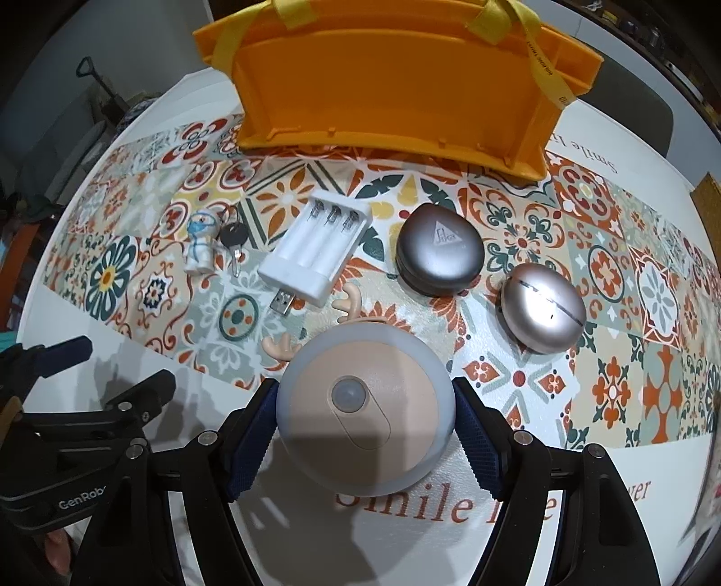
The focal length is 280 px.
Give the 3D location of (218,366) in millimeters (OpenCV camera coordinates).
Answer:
(-94, 36, 160)

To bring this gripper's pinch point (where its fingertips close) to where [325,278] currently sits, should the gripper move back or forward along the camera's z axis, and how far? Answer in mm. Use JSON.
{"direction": "forward", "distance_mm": 32}

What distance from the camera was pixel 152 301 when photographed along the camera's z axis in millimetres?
178

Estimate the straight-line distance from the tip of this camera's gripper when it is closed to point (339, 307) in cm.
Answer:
5.8

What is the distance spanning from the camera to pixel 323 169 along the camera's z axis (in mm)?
212

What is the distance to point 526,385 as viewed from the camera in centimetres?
14.7

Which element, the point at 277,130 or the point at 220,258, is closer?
the point at 220,258

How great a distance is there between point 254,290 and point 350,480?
0.442 ft

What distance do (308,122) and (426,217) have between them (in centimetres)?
14.5

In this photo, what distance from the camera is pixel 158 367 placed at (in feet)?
0.527

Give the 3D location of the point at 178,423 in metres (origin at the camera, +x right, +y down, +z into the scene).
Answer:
(-0.127, 0.077, 0.147)

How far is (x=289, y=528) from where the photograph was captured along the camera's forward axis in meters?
0.125

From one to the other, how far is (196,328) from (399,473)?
0.160m

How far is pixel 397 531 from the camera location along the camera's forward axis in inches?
4.84

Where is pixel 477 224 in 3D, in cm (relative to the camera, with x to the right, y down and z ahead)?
(8.3, -6.4, 18.7)

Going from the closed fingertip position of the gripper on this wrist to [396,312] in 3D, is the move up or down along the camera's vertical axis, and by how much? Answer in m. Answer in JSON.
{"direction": "up", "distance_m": 0.036}

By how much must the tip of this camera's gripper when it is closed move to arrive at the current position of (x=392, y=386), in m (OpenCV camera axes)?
(0.008, -0.010, -0.036)

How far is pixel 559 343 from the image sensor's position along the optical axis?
133mm

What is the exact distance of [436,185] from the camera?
0.660 ft

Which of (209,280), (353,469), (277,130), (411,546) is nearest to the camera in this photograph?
(353,469)

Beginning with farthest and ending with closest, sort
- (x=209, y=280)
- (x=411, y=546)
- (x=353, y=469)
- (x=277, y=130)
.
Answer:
(x=277, y=130)
(x=209, y=280)
(x=411, y=546)
(x=353, y=469)

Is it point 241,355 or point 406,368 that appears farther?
point 241,355

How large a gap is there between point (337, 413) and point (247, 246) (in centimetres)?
14.9

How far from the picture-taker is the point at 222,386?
0.155m

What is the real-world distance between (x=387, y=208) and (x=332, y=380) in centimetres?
14.2

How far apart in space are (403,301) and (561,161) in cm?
25.6
